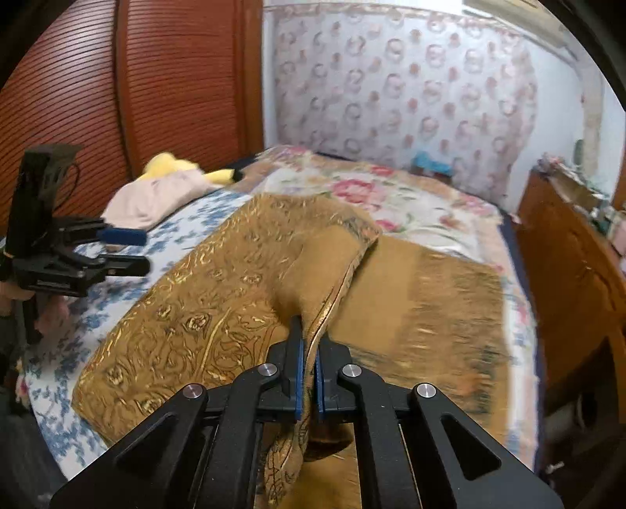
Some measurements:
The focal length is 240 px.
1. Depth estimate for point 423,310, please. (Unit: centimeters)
about 20.8 centimeters
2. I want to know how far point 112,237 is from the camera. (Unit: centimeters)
about 19.4 centimeters
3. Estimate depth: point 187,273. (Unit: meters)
about 0.216 meters
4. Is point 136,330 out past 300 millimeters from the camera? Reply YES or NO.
NO
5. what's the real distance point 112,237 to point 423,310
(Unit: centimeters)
about 32.5 centimeters
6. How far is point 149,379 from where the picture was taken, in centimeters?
about 12.5 centimeters
